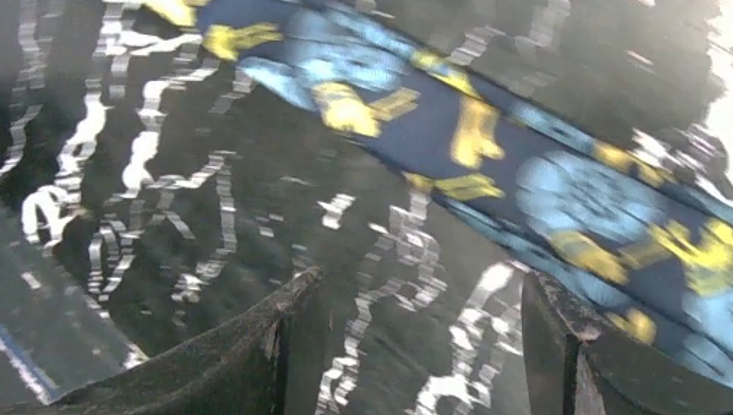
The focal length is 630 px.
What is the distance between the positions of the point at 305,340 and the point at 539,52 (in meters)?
0.127

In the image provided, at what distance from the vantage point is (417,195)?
23.1 centimetres

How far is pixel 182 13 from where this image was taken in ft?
0.843

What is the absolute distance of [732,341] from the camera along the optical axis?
0.177m

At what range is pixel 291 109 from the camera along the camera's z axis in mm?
252

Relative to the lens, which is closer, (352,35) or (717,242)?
(717,242)

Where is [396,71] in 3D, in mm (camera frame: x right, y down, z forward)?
(11, -47, 217)

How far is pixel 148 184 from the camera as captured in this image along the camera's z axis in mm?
299

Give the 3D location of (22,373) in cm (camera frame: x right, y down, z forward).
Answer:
(-18.6, 9.1, 37.0)

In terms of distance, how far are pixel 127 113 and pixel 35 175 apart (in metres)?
0.075

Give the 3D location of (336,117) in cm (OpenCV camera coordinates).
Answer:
(-1.0, -3.1, 22.4)

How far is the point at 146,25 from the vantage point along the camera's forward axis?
0.283 meters

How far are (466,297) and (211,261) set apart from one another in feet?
0.394

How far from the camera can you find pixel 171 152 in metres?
0.288

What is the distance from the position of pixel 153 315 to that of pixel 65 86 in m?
0.115

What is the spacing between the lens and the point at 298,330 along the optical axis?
11.8 centimetres

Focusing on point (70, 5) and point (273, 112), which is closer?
point (273, 112)

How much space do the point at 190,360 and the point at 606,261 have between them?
0.140 metres

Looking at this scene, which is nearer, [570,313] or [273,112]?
[570,313]

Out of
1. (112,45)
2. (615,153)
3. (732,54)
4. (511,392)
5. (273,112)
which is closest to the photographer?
(732,54)

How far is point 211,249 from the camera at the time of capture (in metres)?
0.286

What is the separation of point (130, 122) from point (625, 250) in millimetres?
221

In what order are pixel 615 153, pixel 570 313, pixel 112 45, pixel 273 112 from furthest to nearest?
pixel 112 45
pixel 273 112
pixel 615 153
pixel 570 313
